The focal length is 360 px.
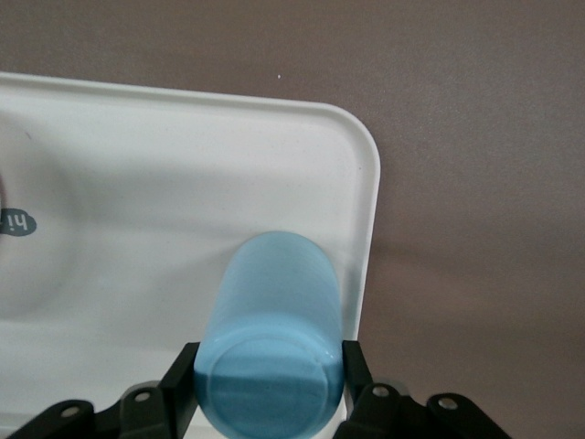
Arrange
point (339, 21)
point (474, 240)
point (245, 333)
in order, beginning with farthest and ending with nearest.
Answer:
1. point (474, 240)
2. point (339, 21)
3. point (245, 333)

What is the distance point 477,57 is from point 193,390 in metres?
0.208

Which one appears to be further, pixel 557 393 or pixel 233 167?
pixel 557 393

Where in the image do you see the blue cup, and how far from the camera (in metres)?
(273, 337), 0.125 metres

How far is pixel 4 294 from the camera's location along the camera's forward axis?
8.05 inches

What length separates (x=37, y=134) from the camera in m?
0.187

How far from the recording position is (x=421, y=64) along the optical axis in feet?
0.601

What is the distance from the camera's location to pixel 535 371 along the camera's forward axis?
218 mm

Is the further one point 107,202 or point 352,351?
point 107,202

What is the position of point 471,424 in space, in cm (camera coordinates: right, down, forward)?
(4.7, 5.4, 9.5)

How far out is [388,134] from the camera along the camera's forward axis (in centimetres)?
19.0

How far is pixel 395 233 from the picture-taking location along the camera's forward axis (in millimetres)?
201

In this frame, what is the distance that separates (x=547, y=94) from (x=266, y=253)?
17.1 cm

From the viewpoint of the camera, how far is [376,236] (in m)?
0.201

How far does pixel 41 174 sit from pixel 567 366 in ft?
1.077

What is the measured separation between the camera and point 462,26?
0.180 meters

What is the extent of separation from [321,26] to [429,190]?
0.341 ft

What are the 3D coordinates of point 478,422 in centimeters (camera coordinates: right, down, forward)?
(5.0, 5.4, 9.6)
